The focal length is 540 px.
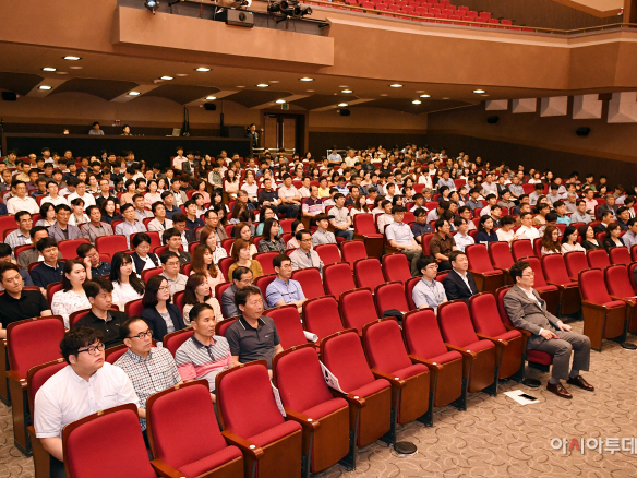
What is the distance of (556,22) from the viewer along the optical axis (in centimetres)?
1211

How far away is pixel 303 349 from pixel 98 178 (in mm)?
6269

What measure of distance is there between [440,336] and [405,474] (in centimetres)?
106

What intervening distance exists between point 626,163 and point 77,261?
11889mm

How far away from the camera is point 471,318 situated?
156 inches

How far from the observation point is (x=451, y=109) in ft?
54.5

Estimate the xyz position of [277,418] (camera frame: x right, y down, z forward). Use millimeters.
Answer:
(-200, 880, 2665)

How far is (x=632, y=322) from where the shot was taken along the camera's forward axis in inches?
195

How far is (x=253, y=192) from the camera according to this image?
836 cm

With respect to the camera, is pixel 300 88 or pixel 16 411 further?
pixel 300 88

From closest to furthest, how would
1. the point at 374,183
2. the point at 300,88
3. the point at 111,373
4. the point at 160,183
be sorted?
the point at 111,373 < the point at 160,183 < the point at 374,183 < the point at 300,88

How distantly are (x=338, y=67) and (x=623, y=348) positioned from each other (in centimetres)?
638

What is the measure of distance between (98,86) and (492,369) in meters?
11.4

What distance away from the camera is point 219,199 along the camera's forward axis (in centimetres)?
627

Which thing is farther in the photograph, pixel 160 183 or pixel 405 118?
pixel 405 118

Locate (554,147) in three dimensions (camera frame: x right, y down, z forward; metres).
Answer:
(5.85, -2.26, 13.38)

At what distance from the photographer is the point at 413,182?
9.45 metres

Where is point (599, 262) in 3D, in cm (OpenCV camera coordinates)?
(299, 25, 574)

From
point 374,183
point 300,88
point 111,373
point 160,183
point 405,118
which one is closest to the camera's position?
point 111,373

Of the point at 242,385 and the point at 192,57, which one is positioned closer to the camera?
the point at 242,385

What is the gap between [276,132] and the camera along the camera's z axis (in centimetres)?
1624

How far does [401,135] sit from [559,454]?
1535 cm

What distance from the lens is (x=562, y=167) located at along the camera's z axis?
13288mm
